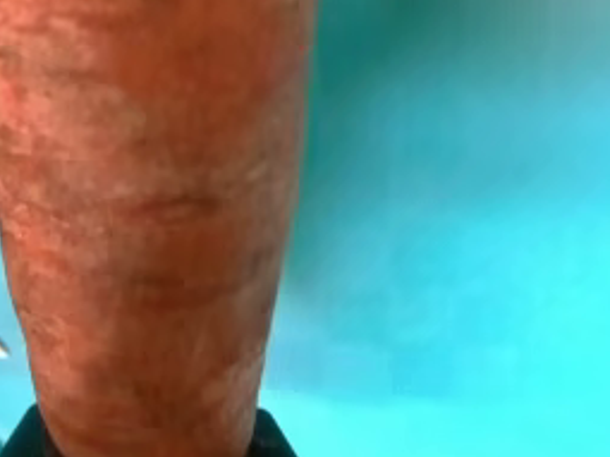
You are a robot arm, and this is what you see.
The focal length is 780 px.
[INFO] the point at 575,101 depth: 141 millimetres.
[INFO] the point at 438,151 depth: 145 millimetres.
[INFO] the point at 587,343 depth: 161 millimetres.
